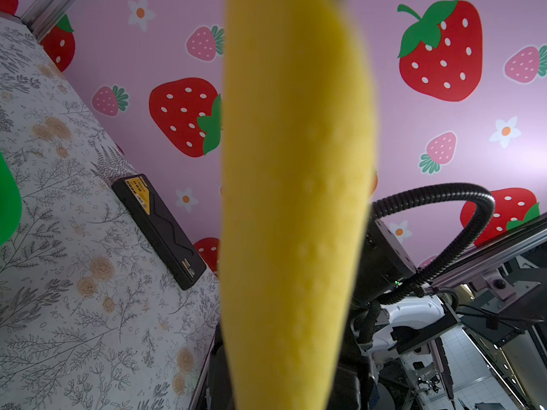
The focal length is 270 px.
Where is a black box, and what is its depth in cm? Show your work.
Location: (133, 189)
Edge pixels: (125, 177), (196, 280)
Size in the image = sqrt((196 - 125)^2 + (280 - 177)^2) = 125 px
Physical size ≈ 24.4 cm
Depth = focal length * physical size / size in the image = 270 * 24.4 / 125 = 52.7 cm
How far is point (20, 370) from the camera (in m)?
0.285
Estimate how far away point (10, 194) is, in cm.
26.8
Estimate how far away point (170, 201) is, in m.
0.719
